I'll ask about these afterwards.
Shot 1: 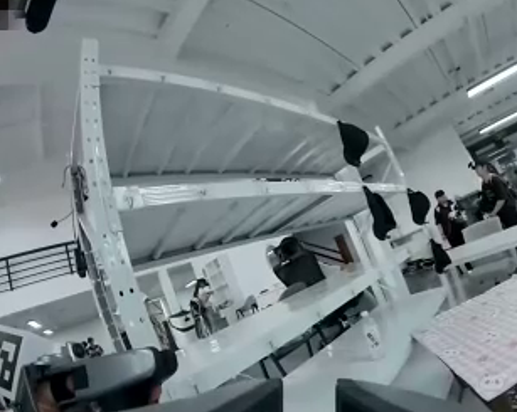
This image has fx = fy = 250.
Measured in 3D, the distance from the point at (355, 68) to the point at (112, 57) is 2.31 m.
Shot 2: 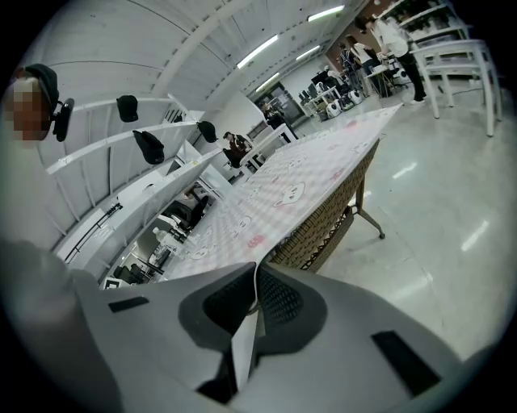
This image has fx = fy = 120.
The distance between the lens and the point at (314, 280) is 0.07 m.
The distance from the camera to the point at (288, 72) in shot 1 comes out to 2.45 m.
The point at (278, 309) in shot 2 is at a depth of 0.08 m.
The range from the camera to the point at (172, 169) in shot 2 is 1.21 m.
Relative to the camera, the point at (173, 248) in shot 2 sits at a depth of 0.52 m.
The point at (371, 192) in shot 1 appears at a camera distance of 1.23 m.
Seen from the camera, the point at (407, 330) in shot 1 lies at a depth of 1.07 m.
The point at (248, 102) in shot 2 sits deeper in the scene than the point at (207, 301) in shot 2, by 3.14 m.
